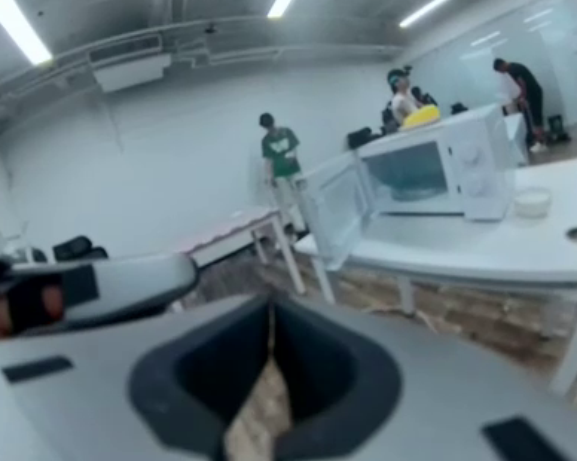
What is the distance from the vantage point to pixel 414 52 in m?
4.082

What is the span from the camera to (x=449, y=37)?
10.577 ft

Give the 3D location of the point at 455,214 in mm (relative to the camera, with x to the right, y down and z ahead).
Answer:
(476, -28, 568)

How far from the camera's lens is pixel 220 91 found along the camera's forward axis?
2981mm

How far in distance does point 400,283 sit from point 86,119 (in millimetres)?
4010

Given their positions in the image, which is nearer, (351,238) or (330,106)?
(351,238)

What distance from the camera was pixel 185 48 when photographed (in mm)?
2183

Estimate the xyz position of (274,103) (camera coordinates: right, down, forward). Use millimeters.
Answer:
(-217, -2150, 3397)

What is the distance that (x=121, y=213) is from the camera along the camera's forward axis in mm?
2607

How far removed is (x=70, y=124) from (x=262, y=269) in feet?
11.015

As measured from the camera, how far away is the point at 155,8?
4.968ft

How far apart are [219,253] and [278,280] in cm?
132.9

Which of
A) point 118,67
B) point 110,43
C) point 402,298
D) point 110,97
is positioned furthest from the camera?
point 110,97

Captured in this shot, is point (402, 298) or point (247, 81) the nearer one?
point (402, 298)

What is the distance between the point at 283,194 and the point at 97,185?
2.704 metres

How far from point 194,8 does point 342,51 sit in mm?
3174

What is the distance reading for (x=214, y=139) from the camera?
3.048 m

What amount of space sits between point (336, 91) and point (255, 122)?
199.3 cm

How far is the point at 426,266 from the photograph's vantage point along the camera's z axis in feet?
1.490

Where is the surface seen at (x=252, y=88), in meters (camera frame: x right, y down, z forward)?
(-0.584, -2.342, 3.197)

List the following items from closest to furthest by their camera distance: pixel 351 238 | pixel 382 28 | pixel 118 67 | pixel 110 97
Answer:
pixel 351 238, pixel 118 67, pixel 110 97, pixel 382 28

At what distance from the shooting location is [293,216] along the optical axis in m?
3.270

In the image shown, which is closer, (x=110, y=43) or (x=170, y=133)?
(x=110, y=43)
